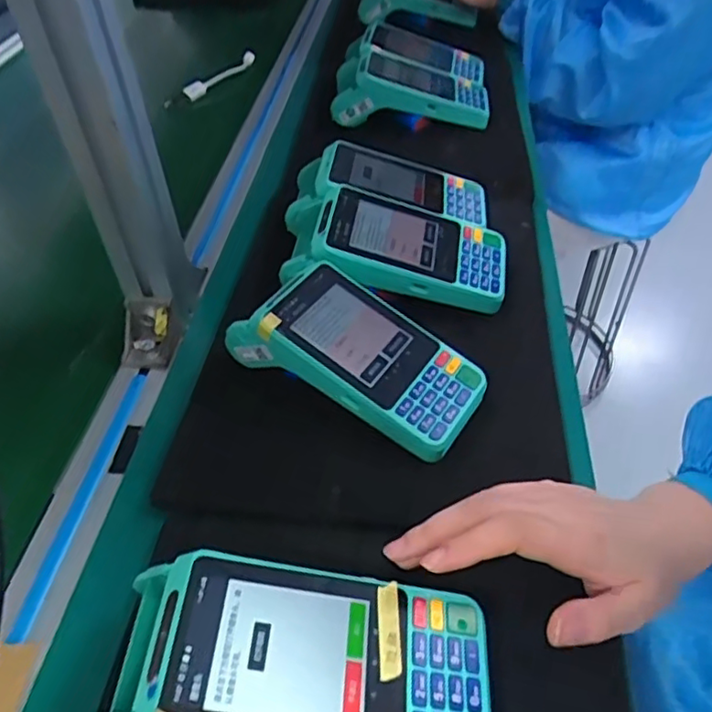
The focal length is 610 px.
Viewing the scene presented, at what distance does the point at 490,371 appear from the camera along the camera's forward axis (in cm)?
42.0

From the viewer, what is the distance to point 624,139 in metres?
0.894

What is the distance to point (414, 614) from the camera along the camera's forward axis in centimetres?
28.7

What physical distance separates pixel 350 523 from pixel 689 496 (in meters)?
0.192

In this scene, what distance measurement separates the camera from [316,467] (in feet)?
1.241

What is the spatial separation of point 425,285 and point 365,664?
0.275 m

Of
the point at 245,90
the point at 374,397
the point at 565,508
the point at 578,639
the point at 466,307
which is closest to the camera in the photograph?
the point at 578,639

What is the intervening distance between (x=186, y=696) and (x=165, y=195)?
0.326m

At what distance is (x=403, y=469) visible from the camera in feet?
1.249

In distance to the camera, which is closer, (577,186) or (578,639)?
(578,639)

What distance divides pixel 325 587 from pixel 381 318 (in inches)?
7.50

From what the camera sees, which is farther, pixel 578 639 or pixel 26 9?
pixel 26 9

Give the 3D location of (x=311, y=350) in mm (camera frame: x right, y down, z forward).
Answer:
(-28, -3, 391)

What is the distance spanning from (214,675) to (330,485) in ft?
0.444

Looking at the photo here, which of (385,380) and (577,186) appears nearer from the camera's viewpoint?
(385,380)

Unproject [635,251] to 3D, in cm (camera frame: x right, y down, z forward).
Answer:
(49.3, -18.5, 107.8)

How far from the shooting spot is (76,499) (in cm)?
39.6

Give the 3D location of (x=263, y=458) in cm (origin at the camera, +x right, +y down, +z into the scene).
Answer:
(-5.9, 6.5, 38.8)

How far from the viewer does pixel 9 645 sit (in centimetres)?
32.1

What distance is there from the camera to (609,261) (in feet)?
3.758

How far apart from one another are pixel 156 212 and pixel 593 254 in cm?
91.6

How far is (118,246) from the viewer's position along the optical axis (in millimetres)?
439

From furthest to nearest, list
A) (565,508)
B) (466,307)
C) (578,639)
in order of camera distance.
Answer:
(466,307) → (565,508) → (578,639)
